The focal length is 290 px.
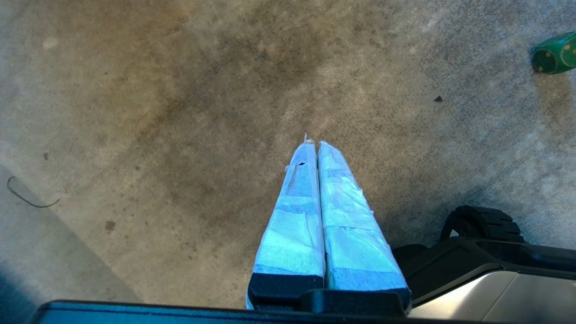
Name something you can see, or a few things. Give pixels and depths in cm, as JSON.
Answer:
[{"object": "green die", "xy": [556, 59], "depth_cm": 44.4}]

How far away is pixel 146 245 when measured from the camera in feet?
1.91

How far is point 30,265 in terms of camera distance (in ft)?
1.97

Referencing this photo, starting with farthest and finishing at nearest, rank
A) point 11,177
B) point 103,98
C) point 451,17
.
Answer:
point 11,177 > point 103,98 > point 451,17

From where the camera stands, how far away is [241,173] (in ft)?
1.78

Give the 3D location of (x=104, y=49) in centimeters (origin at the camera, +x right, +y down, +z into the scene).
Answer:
(-31.7, -20.1, 49.6)

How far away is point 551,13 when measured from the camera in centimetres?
47.2

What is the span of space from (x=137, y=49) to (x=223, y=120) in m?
0.19

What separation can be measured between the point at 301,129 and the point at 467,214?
1.058 ft

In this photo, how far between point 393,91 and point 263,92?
0.748ft

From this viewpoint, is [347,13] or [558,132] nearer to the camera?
[347,13]

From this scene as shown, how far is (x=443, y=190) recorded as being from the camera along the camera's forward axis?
0.55m

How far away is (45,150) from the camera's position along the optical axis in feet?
1.77

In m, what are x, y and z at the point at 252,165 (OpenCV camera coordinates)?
(-0.066, -0.001, 0.540)

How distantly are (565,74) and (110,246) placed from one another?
90.0 cm

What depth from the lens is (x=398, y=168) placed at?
0.54 metres

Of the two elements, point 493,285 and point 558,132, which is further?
point 558,132

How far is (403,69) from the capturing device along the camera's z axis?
0.50 metres
